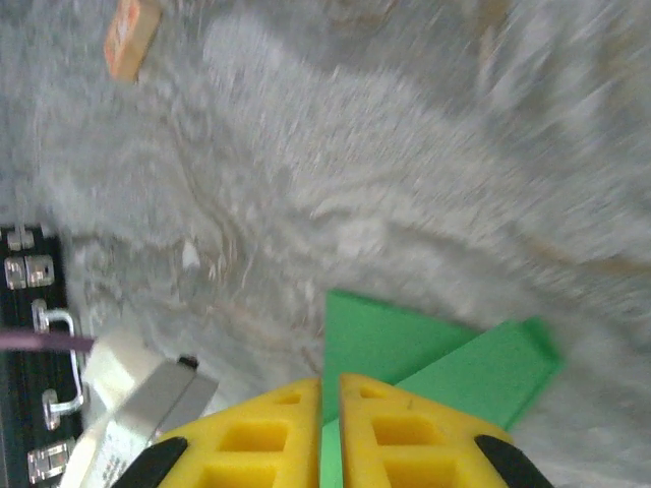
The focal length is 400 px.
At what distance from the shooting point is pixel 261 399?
0.255 feet

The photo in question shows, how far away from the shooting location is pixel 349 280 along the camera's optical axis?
157mm

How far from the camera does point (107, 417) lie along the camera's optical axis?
12.6cm

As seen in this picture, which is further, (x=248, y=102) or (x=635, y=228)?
(x=248, y=102)

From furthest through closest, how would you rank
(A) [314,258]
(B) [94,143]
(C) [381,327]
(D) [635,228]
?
(B) [94,143], (A) [314,258], (C) [381,327], (D) [635,228]

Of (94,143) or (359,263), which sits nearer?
(359,263)

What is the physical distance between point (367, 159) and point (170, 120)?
6.33 inches

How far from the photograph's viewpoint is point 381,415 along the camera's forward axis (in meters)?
0.071

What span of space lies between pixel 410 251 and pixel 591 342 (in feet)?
0.190

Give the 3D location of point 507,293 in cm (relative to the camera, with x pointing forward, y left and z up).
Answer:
(11.6, -5.3, -1.4)

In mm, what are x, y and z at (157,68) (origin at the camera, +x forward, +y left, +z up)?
(259, 111, 116)

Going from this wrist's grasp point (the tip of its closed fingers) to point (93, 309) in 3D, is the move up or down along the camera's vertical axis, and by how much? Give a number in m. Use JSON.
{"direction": "down", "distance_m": 0.028}

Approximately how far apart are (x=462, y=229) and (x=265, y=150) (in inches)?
4.05

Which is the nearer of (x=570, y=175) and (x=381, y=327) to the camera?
(x=570, y=175)

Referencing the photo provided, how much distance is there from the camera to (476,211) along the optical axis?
121 mm

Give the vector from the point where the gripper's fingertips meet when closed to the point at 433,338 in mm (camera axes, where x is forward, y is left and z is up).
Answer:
(40, -35, 4)

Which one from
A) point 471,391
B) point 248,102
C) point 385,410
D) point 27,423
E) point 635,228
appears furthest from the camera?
point 27,423

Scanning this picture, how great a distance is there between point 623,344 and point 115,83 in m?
0.354

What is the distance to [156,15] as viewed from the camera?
247 mm

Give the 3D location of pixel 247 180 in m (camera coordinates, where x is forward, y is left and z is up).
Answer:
(0.199, 0.040, 0.032)

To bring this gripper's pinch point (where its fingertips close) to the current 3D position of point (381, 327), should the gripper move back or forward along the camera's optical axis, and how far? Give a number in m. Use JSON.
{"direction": "forward", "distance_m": 0.054}

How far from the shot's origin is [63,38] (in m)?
0.392

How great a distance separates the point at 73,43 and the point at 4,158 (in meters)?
0.387

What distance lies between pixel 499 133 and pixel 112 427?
5.77 inches

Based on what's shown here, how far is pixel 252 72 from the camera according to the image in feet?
0.625

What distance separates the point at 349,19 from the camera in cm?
14.8

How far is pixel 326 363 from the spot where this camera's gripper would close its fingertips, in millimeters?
77
